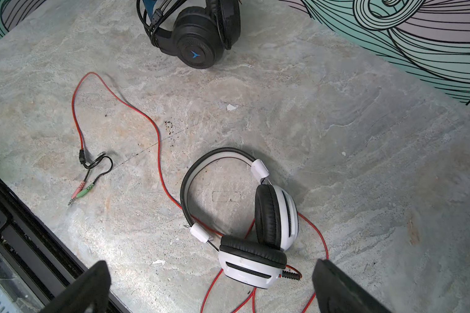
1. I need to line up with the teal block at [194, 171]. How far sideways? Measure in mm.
Not visible.
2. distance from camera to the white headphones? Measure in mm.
284 mm.
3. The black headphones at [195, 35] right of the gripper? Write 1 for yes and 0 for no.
0
